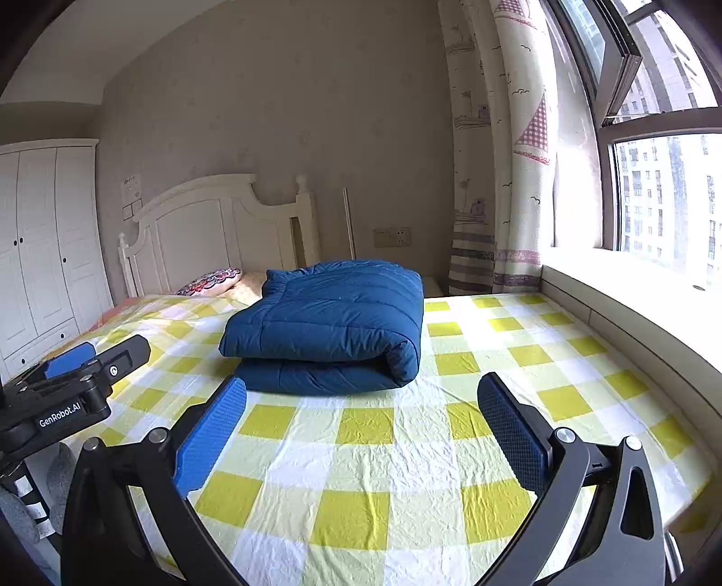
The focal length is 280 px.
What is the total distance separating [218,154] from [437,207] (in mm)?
1171

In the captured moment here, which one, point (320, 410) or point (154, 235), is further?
point (154, 235)

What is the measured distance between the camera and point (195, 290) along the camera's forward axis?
1.024 meters

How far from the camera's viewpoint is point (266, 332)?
0.310 meters

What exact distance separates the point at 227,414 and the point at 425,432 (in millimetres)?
215

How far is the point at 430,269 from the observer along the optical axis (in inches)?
50.37

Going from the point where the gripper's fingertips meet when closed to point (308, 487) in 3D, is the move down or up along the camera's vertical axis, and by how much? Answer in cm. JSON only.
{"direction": "down", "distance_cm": 12.7}

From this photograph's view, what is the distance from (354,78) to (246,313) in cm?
126.4

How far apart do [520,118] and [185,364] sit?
82.1 centimetres

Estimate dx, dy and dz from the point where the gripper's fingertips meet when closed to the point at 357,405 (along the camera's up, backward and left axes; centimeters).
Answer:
(-8.5, -17.2, 0.8)

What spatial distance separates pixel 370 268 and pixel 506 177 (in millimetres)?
389

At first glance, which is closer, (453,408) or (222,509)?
(222,509)

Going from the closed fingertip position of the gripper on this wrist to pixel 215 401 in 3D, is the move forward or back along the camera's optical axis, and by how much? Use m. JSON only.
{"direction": "back", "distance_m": 0.050}

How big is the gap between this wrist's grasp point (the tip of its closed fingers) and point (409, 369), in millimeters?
162

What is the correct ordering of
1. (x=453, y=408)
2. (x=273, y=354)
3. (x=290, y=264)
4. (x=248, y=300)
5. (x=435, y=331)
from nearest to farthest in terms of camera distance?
(x=453, y=408), (x=273, y=354), (x=435, y=331), (x=248, y=300), (x=290, y=264)

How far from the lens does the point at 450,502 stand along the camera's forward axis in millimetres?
165

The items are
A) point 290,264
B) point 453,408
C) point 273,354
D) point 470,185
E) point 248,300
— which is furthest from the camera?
point 290,264

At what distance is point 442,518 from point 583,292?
0.446 m

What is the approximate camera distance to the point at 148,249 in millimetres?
1394

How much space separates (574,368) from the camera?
0.919 feet

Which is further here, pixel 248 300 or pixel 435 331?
pixel 248 300

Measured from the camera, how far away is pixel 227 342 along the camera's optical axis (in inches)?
12.67

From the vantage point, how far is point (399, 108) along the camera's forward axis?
41.18 inches

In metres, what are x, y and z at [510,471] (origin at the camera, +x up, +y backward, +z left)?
(-0.147, -0.178, -0.124)

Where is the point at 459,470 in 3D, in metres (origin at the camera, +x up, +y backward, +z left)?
(-0.147, -0.194, -0.082)

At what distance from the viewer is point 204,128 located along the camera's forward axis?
115.9 cm

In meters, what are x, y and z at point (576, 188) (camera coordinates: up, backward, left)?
(0.349, -0.637, -0.677)
